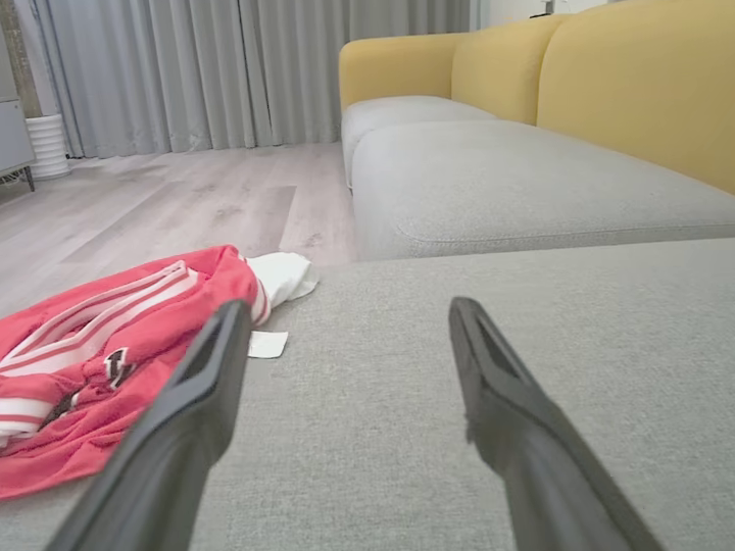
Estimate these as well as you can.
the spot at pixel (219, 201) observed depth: 7 ft.
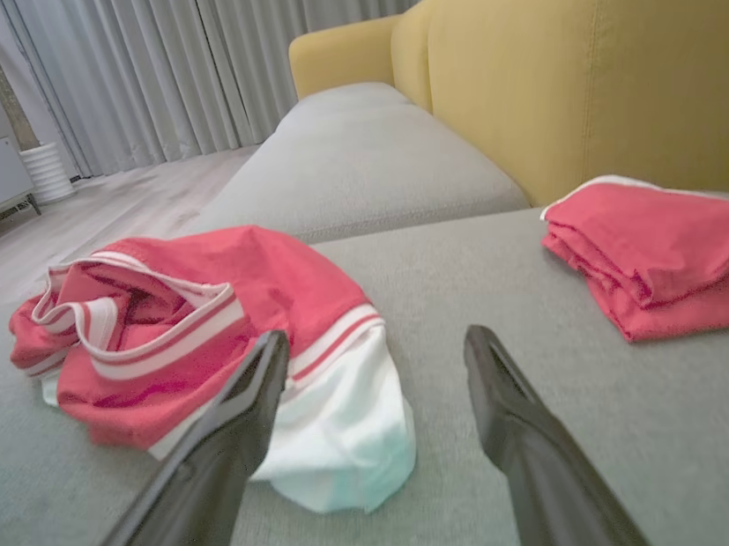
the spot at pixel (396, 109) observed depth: 5 ft.
